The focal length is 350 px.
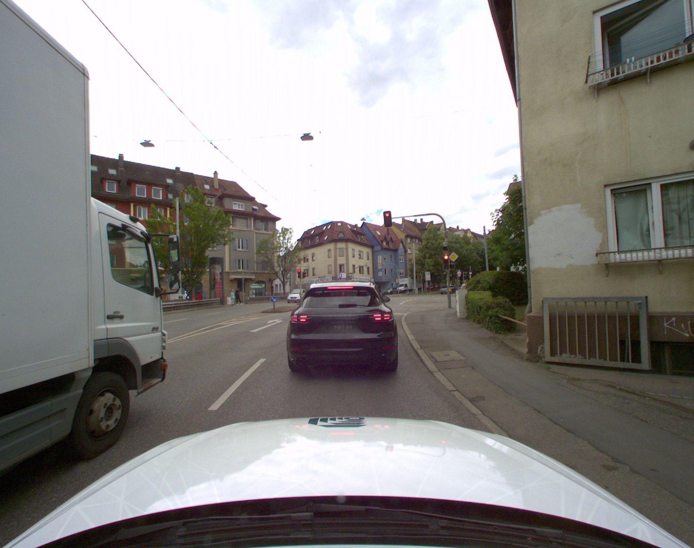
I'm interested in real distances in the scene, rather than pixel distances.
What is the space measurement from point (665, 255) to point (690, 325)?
1.08 m

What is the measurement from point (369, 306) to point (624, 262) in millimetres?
4189

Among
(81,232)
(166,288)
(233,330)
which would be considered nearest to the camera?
(81,232)

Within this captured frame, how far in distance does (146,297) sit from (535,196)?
6.59 m

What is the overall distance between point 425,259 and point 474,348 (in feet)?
196

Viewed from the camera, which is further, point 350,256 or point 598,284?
point 350,256

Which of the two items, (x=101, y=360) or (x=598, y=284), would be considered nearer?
(x=101, y=360)

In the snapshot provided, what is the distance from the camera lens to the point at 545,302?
6.24 m

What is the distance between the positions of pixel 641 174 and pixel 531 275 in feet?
7.19

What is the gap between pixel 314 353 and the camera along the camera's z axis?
5562 mm

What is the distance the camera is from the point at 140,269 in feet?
13.1

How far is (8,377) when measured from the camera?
6.71 feet

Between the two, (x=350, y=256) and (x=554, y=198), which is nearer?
(x=554, y=198)

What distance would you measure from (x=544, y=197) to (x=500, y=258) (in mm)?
11199

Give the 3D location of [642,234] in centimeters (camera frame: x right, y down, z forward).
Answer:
(474, -62, 583)

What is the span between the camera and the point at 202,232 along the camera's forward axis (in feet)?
97.9

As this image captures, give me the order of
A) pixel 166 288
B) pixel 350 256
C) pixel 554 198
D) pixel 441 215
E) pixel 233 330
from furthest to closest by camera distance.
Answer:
pixel 350 256, pixel 441 215, pixel 233 330, pixel 554 198, pixel 166 288

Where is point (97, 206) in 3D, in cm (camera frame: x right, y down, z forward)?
(-251, -66, 337)

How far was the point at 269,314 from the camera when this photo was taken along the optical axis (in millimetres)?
19586

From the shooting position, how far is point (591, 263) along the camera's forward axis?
6055 millimetres

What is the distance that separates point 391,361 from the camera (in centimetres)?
565

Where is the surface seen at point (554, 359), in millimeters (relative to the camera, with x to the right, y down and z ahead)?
(3555, 1471, 6084)

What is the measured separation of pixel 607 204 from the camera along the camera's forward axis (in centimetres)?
603
